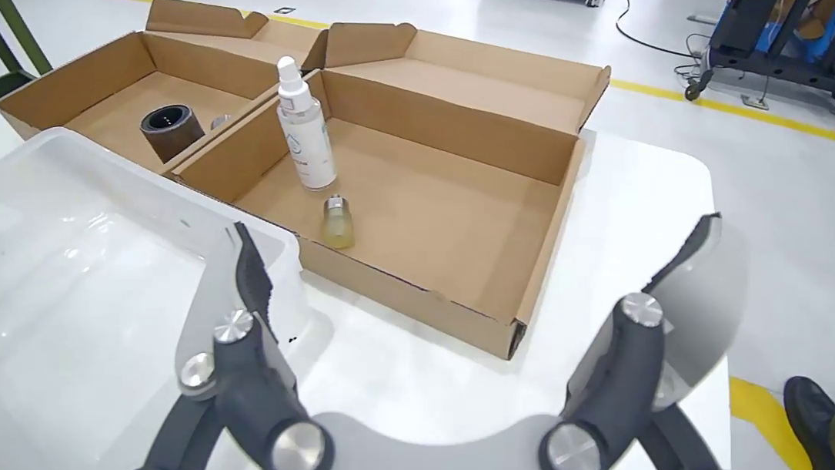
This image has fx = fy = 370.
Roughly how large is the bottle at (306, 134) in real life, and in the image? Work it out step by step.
Actual size ≈ 13.4 cm
Edge pixels: (281, 57), (324, 187)
Apparent size = sqrt((324 - 281)^2 + (187 - 57)^2) = 137 px
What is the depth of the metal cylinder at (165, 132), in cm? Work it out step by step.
Actual size ≈ 5.1 cm
Edge pixels: (149, 144), (192, 113)
Apparent size = sqrt((192 - 149)^2 + (144 - 113)^2) = 53 px
Distance = focal length * actual size / apparent size = 370 * 5.1 / 53 = 35.6 cm
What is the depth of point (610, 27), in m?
2.399
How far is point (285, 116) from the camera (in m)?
0.333
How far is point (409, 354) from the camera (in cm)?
28.1
